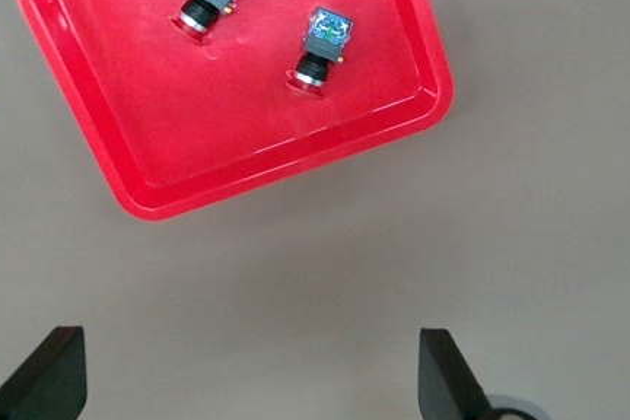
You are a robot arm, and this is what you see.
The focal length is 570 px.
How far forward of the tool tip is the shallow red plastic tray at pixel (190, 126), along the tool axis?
Roughly 38.4 cm.
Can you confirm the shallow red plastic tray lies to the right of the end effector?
No.
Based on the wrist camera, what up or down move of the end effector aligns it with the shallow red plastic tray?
Up by 2.8 cm.
